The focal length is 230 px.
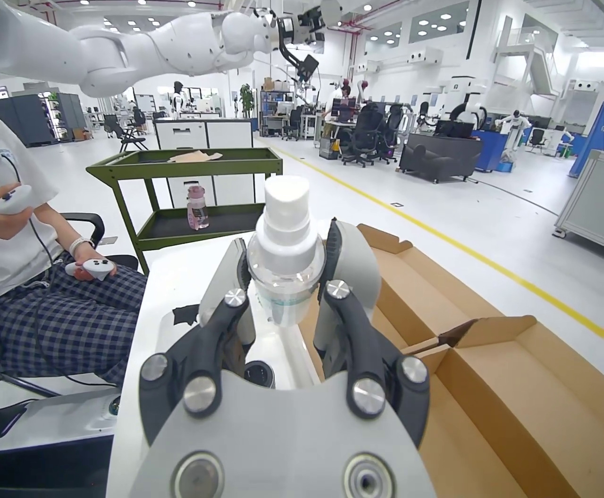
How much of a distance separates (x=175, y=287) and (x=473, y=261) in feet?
6.360

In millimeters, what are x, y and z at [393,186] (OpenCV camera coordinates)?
(1346, -724, 3072)

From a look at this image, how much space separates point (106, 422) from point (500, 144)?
5.299m

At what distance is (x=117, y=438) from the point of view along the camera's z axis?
11.00 inches

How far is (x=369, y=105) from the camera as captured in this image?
3.742 meters

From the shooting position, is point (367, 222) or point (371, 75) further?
point (371, 75)

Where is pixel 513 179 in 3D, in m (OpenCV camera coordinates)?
(3.620, -0.978, 3.481)

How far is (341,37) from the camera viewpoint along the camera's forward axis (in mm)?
5474

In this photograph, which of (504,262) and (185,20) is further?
(504,262)

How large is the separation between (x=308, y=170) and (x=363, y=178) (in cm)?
90.3

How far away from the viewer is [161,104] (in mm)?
5381

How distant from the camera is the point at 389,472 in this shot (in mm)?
44

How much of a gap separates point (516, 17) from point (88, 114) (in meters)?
9.001

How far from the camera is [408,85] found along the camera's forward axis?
511.1 cm

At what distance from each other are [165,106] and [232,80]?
1.777m

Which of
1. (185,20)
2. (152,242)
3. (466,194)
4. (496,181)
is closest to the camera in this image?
(185,20)

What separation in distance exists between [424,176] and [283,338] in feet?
13.052

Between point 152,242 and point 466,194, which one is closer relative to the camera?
point 152,242

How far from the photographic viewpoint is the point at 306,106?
558.6cm

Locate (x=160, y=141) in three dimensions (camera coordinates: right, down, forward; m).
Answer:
(-1.013, -0.735, 1.662)

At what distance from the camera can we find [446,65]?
14.005ft

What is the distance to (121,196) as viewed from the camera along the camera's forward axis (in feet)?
2.789

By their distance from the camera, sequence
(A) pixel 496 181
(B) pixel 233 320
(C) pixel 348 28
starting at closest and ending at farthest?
(B) pixel 233 320, (A) pixel 496 181, (C) pixel 348 28
